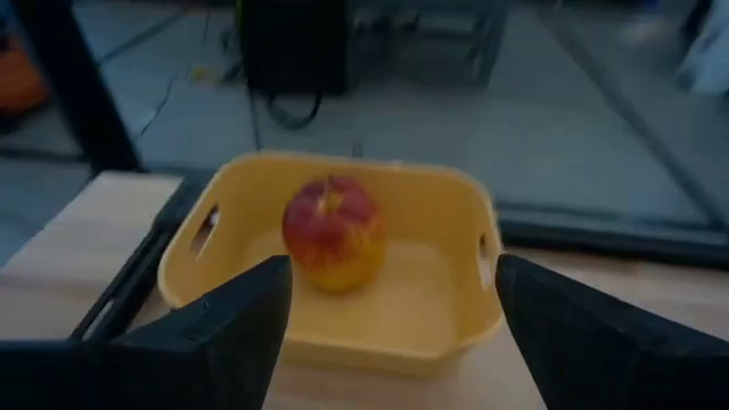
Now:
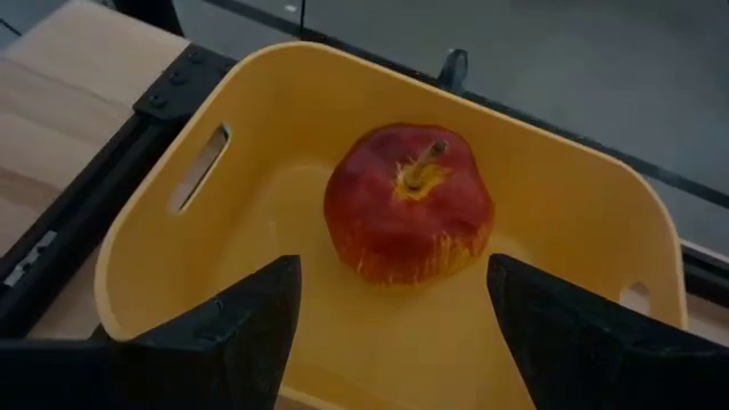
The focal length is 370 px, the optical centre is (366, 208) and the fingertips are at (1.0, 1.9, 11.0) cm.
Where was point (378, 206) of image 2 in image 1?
[310, 220]
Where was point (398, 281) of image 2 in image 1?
[332, 263]
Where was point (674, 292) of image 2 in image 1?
[489, 230]
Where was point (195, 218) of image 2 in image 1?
[206, 262]
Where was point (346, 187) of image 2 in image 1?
[291, 216]
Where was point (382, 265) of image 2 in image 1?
[320, 252]
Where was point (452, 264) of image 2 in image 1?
[362, 245]
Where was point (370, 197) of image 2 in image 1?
[305, 217]
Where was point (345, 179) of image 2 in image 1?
[290, 212]
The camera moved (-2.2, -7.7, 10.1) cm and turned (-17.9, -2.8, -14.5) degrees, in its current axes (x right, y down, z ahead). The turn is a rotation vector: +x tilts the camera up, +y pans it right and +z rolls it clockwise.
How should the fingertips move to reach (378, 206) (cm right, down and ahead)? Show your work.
Same point in image 1: (310, 220)
Lens distortion: small
Corrected for the turn = (310, 220) rotated by (17.9, 2.8, 14.5) degrees = (340, 90)
Shift in y = 90 - 206 = -116 px
Pixels from centre = 90 - 208 = -118 px
Depth = (focal length * move down - pixels from centre * move ahead) / shift = (370 * (-7.7) - (-118) * 10.1) / (-116) = (-2849 - (-1191.8)) / (-116) = -1657.2 / (-116) = 14.3 cm
Right of the camera = (x - centre x) * depth / focal length = (378 - 366) * 14.3 / 370 = 0.5 cm
Down from the camera = (y - centre y) * depth / focal length = (206 - 208) * 14.3 / 370 = -0.1 cm
Offset = (right, down, depth) - fingertips = (0.5, -0.1, 14.3) - (1.0, 1.9, 11.0) = (-0.5, -2.0, 3.3) cm
Would the fingertips close on that exact spot? no
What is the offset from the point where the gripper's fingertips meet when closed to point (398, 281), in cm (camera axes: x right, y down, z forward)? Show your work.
Same point in image 1: (332, 263)
Lens distortion: small
Corrected for the turn = (332, 263) rotated by (17.9, 2.8, 14.5) degrees = (352, 140)
Shift in y = 140 - 281 = -141 px
Pixels from centre = 140 - 208 = -68 px
Depth = (focal length * move down - pixels from centre * move ahead) / shift = (370 * (-7.7) - (-68) * 10.1) / (-141) = (-2849 - (-686.8)) / (-141) = -2162.2 / (-141) = 15.3 cm
Right of the camera = (x - centre x) * depth / focal length = (398 - 366) * 15.3 / 370 = 1.3 cm
Down from the camera = (y - centre y) * depth / focal length = (281 - 208) * 15.3 / 370 = 3.0 cm
Offset = (right, down, depth) - fingertips = (1.3, 3.0, 15.3) - (1.0, 1.9, 11.0) = (0.3, 1.1, 4.3) cm
Would the fingertips close on that exact spot? no
